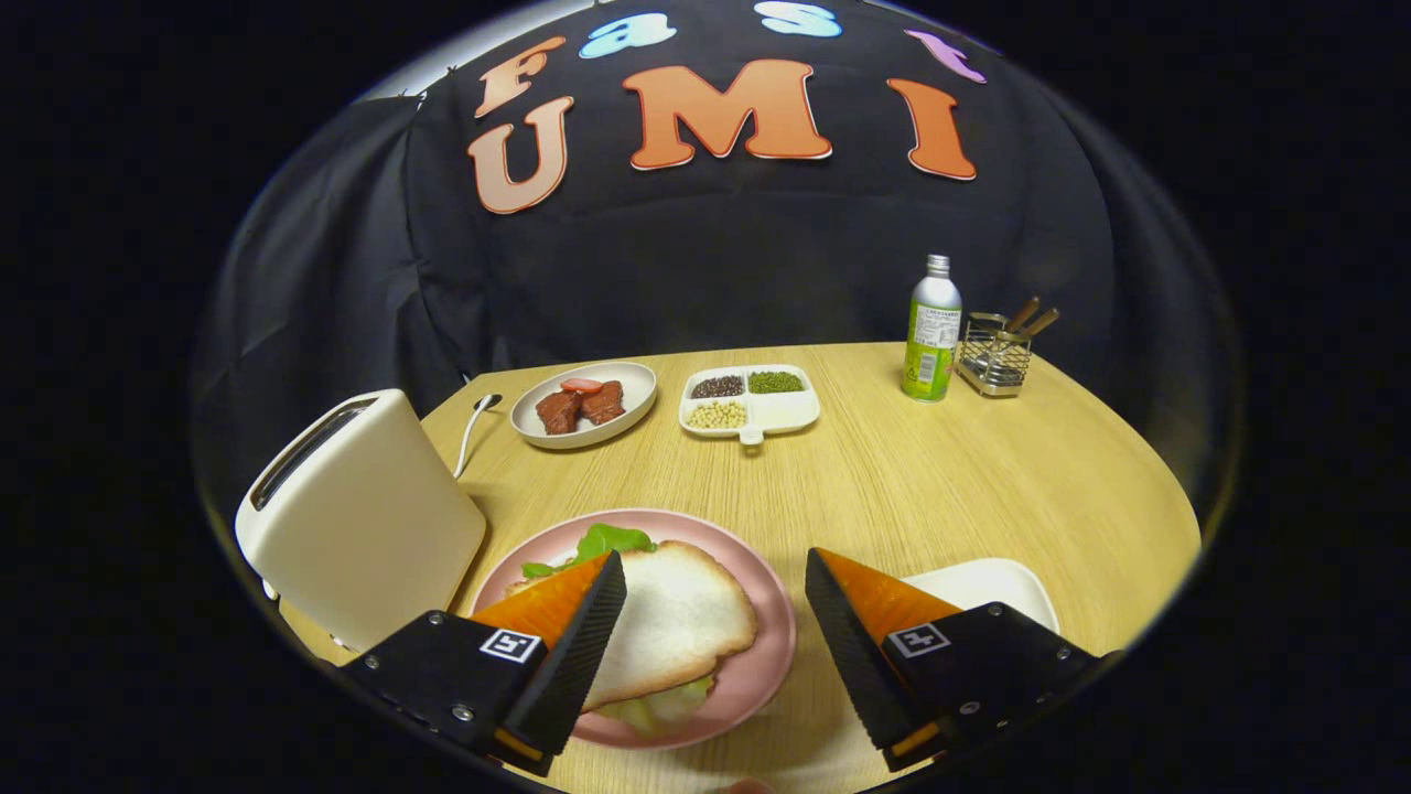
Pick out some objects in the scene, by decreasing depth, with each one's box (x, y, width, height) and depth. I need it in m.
white bowl: [510, 362, 147, 87]; 0.535 m
brown meat piece: [582, 380, 43, 45]; 0.460 m
brown meat piece: [536, 391, 47, 43]; 0.434 m
white divided dish: [678, 364, 142, 82]; 0.418 m
metal wire basket: [958, 312, 74, 85]; 0.375 m
green bottle: [902, 254, 60, 147]; 0.342 m

